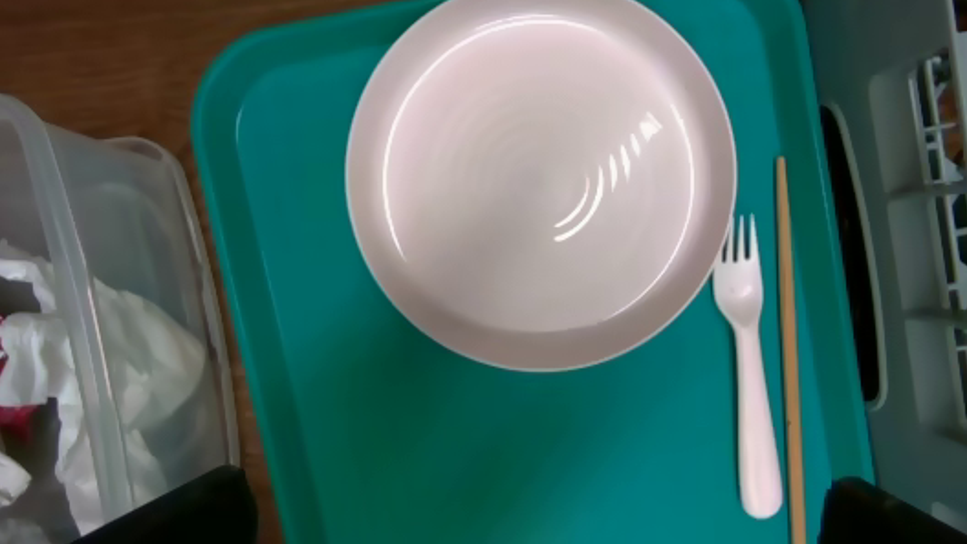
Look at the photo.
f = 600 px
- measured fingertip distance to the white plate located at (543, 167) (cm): 22.3
